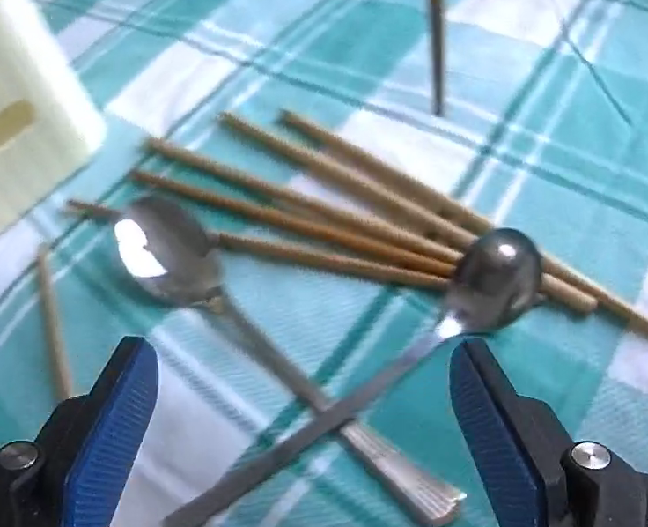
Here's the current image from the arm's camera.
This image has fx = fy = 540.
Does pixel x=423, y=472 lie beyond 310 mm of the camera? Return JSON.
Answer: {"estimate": false}
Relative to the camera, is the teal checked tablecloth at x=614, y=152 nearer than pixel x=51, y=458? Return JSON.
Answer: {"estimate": false}
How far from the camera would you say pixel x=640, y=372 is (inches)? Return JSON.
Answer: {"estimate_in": 7.2}
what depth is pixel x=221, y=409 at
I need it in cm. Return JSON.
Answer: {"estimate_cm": 21.3}
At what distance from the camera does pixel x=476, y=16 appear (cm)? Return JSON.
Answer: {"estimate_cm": 32.7}
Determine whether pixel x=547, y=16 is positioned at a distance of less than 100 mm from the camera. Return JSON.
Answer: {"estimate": false}
